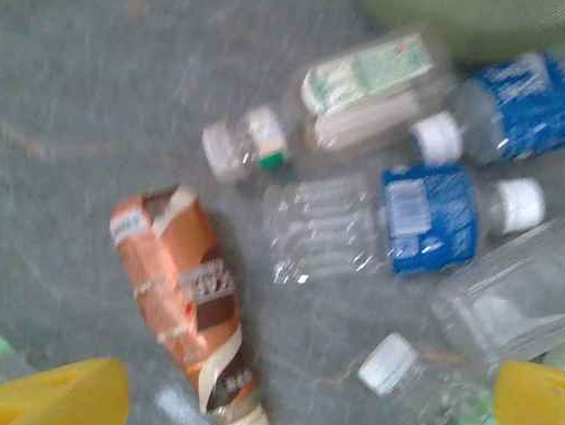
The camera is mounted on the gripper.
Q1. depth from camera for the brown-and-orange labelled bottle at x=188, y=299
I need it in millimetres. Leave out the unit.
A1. 253

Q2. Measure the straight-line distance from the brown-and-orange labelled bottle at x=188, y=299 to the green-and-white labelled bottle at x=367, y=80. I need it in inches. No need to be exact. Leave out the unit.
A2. 7

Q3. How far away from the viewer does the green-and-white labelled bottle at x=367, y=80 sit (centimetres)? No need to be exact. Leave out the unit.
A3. 26

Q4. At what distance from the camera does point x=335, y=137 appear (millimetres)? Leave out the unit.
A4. 270

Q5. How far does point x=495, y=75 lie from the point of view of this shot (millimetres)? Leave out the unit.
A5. 246

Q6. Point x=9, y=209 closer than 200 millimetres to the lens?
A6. no

